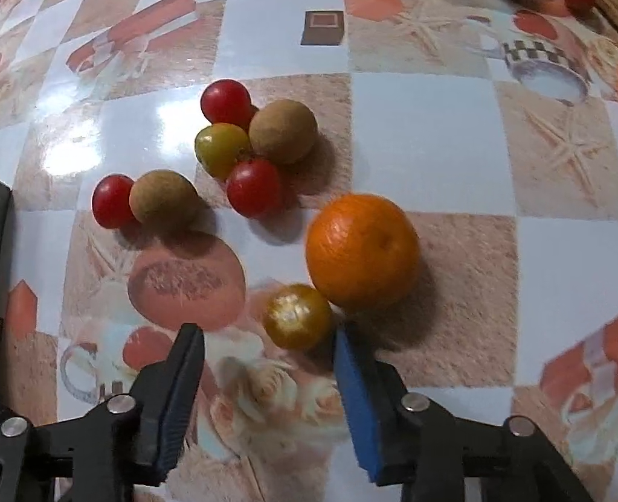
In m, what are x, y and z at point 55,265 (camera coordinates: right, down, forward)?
(-0.126, 0.008, 0.155)

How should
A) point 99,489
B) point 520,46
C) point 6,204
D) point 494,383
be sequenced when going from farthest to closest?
point 6,204, point 520,46, point 494,383, point 99,489

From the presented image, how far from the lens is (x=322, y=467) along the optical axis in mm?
122

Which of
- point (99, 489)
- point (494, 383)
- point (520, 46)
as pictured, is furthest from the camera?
point (520, 46)

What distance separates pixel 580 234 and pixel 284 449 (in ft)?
0.476

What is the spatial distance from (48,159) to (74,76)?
5.9 cm

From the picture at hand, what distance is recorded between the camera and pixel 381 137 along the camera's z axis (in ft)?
0.471

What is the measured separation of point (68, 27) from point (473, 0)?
0.271 metres

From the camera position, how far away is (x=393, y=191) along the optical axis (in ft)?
0.455

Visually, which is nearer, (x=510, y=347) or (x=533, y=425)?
(x=533, y=425)

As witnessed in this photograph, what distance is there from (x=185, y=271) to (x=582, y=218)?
168mm

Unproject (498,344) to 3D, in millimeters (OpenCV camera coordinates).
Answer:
(71, 34, 122)

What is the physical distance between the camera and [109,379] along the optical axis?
0.459 feet

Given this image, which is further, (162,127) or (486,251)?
(162,127)

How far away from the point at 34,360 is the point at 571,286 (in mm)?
250

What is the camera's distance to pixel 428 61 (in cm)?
14.7

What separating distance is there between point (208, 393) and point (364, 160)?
0.360 ft

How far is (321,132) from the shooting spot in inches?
5.81

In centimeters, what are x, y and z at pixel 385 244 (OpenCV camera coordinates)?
(2.2, -0.2, 10.6)

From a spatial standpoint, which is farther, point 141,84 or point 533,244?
point 141,84

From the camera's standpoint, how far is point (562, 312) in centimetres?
12.0

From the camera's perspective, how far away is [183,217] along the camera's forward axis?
138 millimetres

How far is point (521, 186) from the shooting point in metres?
0.132
